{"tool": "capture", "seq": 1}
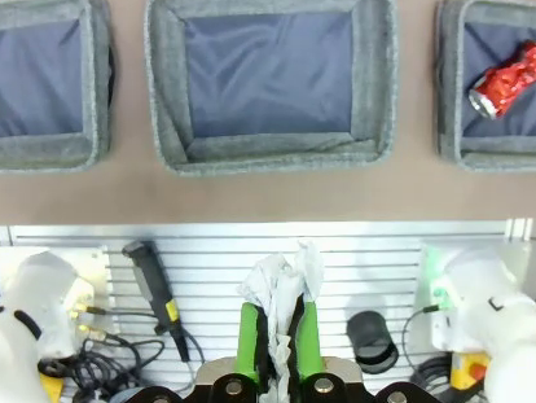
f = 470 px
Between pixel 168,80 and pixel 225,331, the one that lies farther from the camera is pixel 225,331.
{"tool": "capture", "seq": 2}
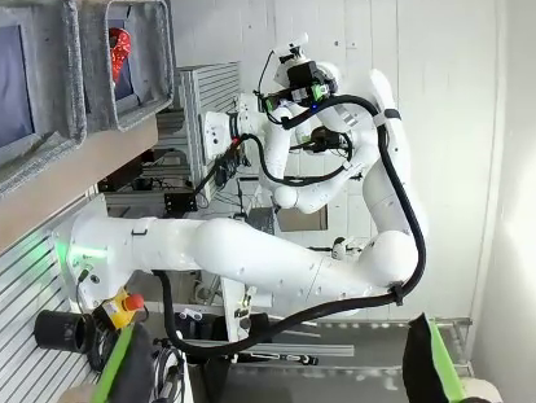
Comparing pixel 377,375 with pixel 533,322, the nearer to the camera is pixel 533,322.
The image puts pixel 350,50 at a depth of 137.4 in.
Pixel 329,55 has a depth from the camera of 138.8 in.
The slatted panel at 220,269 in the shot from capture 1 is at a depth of 33.3 in.
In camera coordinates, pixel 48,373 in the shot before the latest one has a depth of 34.6 in.
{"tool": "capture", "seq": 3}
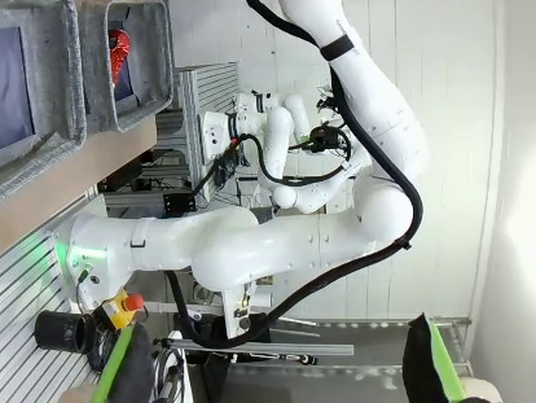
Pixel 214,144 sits 83.8 in from the camera.
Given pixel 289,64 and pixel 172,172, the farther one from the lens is pixel 289,64.
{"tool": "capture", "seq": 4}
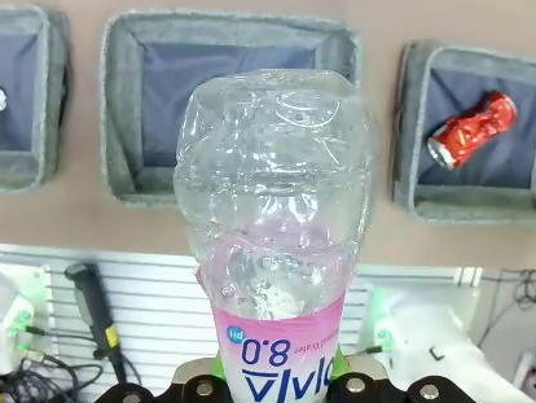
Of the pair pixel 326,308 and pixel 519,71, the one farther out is pixel 519,71.
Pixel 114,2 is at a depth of 20.9 in.
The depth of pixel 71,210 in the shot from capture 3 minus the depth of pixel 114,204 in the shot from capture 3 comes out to -48.2 in.
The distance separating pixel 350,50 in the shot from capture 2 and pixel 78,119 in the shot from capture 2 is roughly 125.2 in.
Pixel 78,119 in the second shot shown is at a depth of 24.8 in.
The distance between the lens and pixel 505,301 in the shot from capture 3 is 129.8 in.
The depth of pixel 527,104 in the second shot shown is 114.9 in.
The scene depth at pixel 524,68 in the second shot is 114.5 in.
